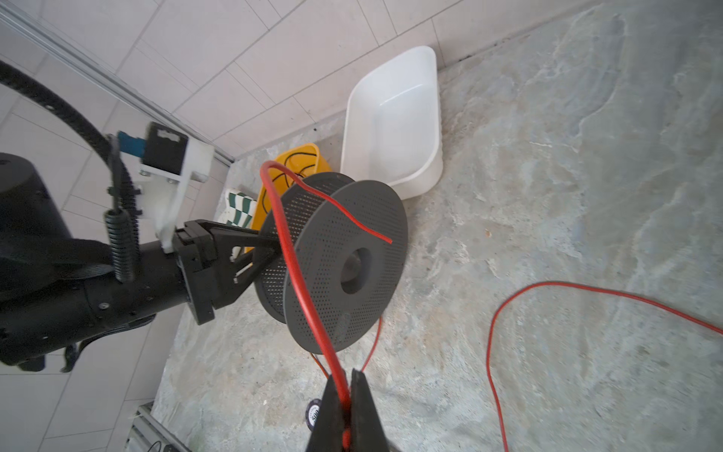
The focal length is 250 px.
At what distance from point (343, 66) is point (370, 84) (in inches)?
3.55

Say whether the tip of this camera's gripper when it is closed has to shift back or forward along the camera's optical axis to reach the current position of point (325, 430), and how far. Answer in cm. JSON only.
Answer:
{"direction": "back", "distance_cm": 2.8}

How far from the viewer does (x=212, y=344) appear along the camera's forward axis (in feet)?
1.931

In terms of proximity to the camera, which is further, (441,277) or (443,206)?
(443,206)

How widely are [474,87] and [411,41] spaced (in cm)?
14.6

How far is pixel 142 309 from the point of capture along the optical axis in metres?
0.199

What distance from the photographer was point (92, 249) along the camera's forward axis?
0.179 meters

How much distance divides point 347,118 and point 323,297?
340mm

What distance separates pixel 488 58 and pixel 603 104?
18.5 cm

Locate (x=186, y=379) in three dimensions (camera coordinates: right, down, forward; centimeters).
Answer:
(-38.4, 30.2, 60.5)

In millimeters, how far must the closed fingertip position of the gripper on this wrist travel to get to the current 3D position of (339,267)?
160

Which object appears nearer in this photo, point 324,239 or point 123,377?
point 324,239

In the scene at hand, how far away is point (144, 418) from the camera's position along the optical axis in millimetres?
651

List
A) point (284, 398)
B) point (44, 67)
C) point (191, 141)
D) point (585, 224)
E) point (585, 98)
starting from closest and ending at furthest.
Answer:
point (191, 141), point (585, 224), point (585, 98), point (284, 398), point (44, 67)

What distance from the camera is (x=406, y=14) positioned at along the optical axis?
1.386 ft

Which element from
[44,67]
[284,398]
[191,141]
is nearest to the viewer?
[191,141]

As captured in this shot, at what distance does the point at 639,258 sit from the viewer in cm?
24.4

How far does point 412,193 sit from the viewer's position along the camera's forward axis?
15.46 inches

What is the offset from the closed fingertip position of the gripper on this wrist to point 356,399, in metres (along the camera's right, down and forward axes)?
(0.003, -0.006, -0.017)

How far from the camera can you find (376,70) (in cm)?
46.5

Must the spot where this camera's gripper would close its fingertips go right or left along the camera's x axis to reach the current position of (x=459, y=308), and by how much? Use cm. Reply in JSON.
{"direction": "right", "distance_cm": 14.2}

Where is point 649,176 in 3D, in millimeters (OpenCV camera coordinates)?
(307, -65, 259)

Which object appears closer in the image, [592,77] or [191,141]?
[191,141]

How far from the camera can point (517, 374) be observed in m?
0.267

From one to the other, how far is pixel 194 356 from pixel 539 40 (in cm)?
87.8

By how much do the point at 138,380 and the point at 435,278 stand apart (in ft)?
2.701

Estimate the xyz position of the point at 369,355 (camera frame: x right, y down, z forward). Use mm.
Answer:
(31, 151, 366)
